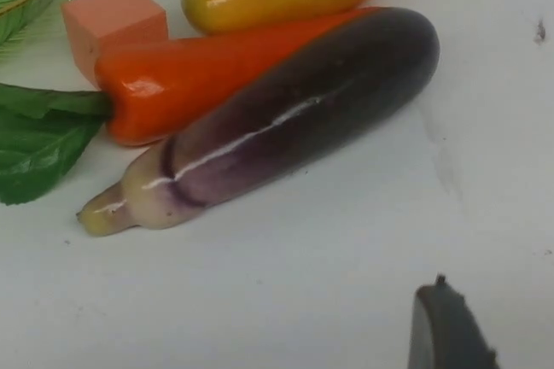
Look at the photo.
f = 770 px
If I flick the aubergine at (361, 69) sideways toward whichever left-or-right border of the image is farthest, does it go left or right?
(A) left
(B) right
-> A
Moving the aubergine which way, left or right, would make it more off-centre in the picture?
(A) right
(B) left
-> A
